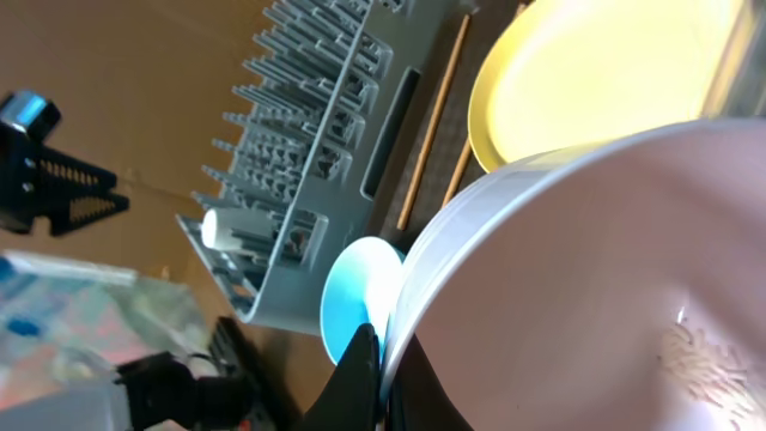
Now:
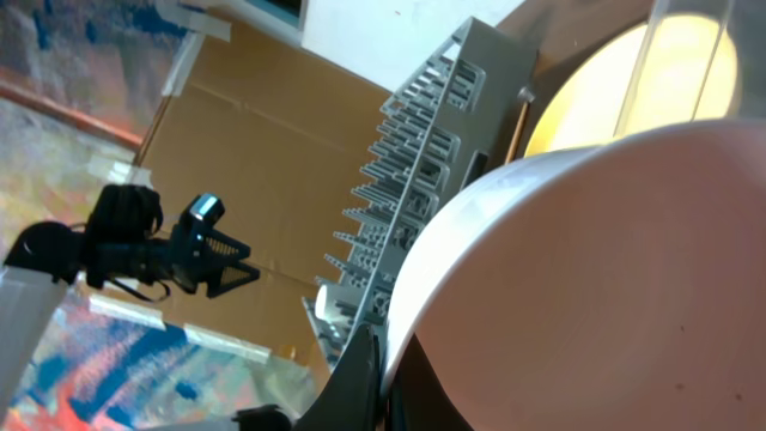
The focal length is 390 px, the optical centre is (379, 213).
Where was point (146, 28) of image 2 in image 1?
out of view
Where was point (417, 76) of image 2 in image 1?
out of view
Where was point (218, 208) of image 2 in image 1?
[49, 114]
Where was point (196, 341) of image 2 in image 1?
[31, 271]
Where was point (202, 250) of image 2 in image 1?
[38, 182]
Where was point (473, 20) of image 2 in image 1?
out of view
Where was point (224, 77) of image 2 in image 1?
out of view
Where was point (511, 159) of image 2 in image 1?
[448, 83]
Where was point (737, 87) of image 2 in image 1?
[744, 54]
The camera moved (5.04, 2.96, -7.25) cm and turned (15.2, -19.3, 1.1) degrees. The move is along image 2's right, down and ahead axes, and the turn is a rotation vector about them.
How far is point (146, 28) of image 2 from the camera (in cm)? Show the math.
In image 1: out of view, so can't triangulate
Estimated depth ≈ 100.0 cm
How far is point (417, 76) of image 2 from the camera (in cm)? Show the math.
In image 1: out of view, so can't triangulate
Estimated depth ≈ 71.2 cm
